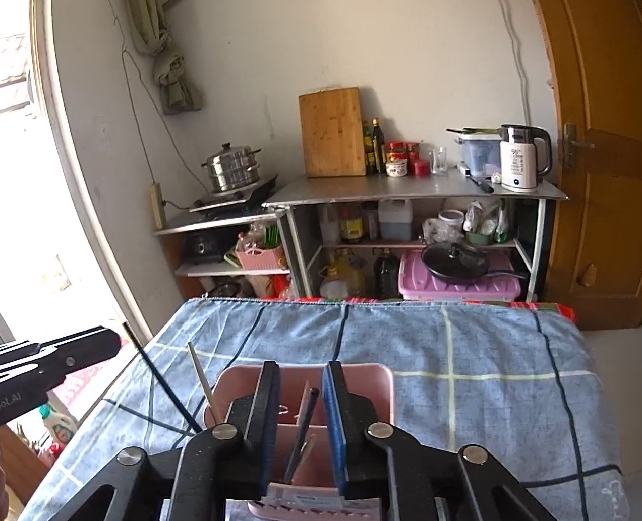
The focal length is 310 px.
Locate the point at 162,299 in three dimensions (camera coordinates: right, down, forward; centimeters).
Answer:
(-83.7, 19.1, 148.7)

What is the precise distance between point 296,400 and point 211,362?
0.270 meters

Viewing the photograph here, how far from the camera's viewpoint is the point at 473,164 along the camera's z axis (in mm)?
1159

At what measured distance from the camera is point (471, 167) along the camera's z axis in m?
1.179

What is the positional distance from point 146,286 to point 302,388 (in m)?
1.430

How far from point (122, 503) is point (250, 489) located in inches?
1.23

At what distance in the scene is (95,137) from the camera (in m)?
1.055

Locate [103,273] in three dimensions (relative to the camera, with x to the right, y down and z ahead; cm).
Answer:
(-103.2, 3.5, 122.1)

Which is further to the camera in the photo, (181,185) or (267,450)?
(181,185)

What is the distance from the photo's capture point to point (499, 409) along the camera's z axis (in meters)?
0.297

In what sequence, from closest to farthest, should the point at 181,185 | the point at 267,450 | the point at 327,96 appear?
the point at 267,450 → the point at 327,96 → the point at 181,185

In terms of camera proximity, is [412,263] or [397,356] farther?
[412,263]

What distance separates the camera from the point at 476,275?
1.137 meters

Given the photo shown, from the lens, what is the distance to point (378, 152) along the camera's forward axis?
1402 mm

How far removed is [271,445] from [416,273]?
1.323m

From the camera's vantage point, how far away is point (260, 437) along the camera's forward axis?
0.072 m

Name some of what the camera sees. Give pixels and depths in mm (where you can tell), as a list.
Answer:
- black chopstick (305, 422)
- pink divided utensil holder (367, 377): 238 mm

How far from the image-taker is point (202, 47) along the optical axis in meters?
1.368
